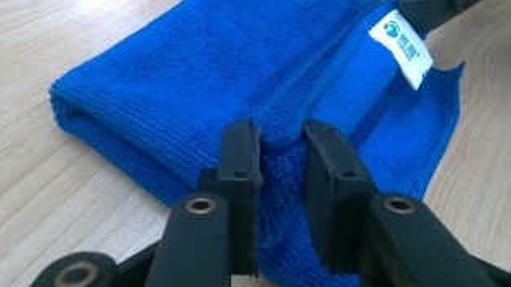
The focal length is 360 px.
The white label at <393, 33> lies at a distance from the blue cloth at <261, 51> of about 2.4 in.
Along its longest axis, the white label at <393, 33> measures 1.2 in.
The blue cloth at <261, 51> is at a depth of 6.8 in.
